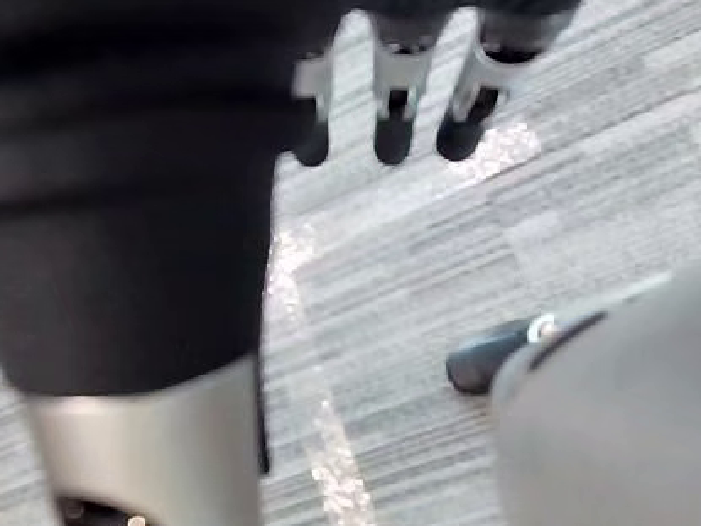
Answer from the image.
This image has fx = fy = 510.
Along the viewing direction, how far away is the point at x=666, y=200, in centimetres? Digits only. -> 58.4
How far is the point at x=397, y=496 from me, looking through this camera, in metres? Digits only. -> 0.581
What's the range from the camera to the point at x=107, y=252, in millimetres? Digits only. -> 46
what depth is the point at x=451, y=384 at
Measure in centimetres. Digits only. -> 59.3
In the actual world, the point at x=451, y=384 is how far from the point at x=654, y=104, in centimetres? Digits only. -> 39.5
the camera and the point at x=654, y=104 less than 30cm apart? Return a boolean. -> false
